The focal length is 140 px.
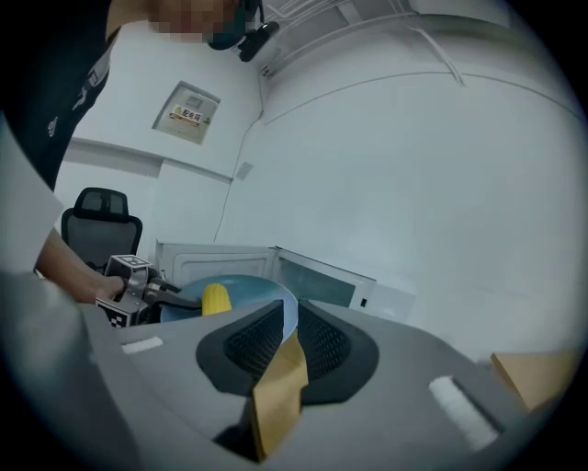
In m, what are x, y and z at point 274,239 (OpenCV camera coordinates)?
(-0.112, 0.048, 0.930)

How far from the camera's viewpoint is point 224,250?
333mm

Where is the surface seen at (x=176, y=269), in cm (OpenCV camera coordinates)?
(-24.5, 7.9, 24.5)

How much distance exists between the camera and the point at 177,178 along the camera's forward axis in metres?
1.00

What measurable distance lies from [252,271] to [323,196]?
0.55m

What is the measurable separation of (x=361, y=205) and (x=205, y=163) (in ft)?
4.56

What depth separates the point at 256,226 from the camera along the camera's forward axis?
42.17 inches

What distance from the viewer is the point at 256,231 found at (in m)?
1.06

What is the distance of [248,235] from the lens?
112.5 cm

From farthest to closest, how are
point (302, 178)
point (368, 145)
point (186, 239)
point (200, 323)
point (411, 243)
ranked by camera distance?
point (186, 239), point (302, 178), point (368, 145), point (411, 243), point (200, 323)

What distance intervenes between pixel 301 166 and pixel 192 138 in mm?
1130

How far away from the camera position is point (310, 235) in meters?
0.76

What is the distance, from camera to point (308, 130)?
0.89m

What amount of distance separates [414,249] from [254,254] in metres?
0.61

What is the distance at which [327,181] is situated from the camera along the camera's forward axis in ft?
2.42

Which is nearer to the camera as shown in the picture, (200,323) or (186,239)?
(200,323)

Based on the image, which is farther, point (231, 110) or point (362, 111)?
point (231, 110)

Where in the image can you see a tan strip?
(278, 386)
